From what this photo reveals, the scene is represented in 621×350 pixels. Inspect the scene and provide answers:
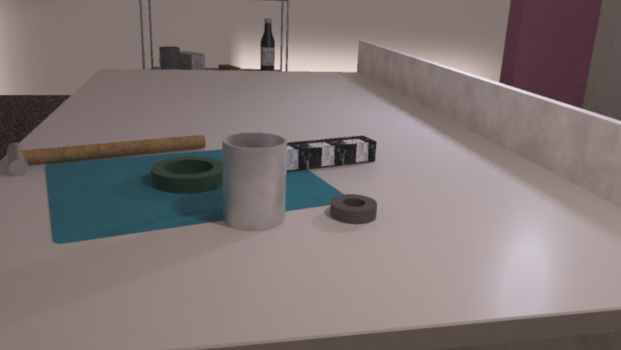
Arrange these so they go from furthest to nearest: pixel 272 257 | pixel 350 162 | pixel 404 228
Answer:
pixel 350 162, pixel 404 228, pixel 272 257

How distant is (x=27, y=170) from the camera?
0.877 m

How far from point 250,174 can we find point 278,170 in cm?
3.7

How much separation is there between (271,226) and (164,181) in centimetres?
20.5

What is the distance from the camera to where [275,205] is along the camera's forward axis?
714mm

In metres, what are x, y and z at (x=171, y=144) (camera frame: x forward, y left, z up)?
(1.021, 0.253, 0.056)

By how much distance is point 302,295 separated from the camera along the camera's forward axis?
22.29 inches

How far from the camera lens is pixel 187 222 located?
0.725 m

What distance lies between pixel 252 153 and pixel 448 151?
0.554 meters

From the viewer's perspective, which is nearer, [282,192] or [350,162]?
[282,192]

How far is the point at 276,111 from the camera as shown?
1.411 metres

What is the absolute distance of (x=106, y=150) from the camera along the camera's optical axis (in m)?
0.969

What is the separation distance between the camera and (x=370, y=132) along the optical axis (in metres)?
1.239

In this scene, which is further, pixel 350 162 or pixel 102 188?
pixel 350 162

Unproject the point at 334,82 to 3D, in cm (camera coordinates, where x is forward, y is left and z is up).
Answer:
(190.4, -8.1, 31.8)

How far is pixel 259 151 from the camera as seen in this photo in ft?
2.227

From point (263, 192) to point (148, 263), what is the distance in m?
0.162
